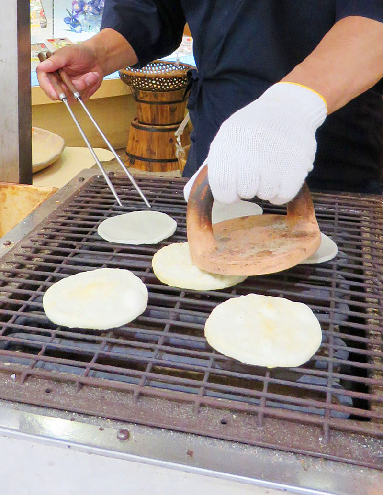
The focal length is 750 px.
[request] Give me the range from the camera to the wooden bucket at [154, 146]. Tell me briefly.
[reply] Approximately 86.2 inches.
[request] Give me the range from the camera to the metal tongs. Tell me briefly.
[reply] Approximately 42.9 inches.
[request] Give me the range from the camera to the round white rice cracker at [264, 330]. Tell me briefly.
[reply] Approximately 33.0 inches.
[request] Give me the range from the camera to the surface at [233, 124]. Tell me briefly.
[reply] Approximately 34.6 inches.
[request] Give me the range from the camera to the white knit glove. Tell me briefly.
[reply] Approximately 34.3 inches.
